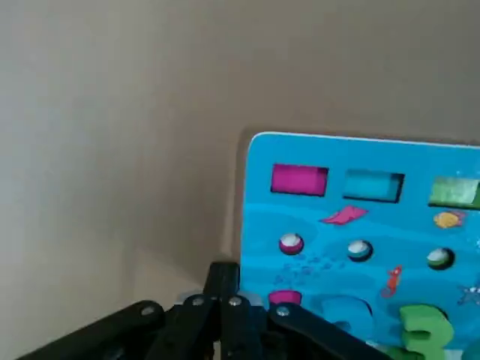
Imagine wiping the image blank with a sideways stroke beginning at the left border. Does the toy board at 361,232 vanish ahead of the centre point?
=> no
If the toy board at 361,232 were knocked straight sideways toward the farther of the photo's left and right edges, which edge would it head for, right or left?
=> left
